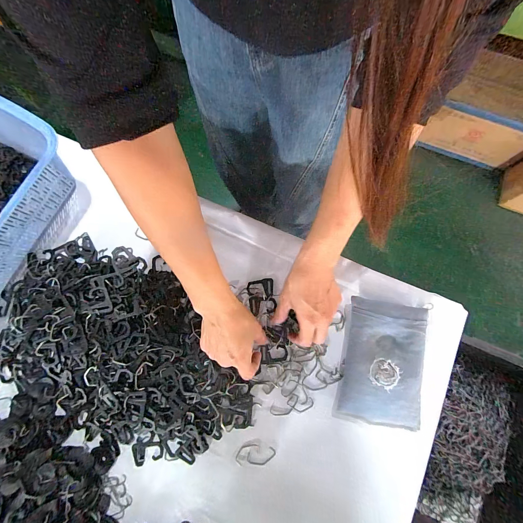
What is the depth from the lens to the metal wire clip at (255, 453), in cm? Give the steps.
Edge pixels: (237, 452), (275, 455)
True size across the line of sight ≈ 5.5 cm
Size in pixels = √((275 - 237)² + (455 - 452)²) = 38 px
Focal length ≈ 260 px
Distance from the camera = focal length · true size / size in pixels = 260 · 5.5 / 38 = 37.6 cm
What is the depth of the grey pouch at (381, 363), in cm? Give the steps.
Edge pixels: (391, 303), (376, 425)
True size across the line of sight ≈ 17.5 cm
Size in pixels = √((391 - 376)² + (425 - 303)²) = 123 px
Distance from the camera = focal length · true size / size in pixels = 260 · 17.5 / 123 = 37.0 cm
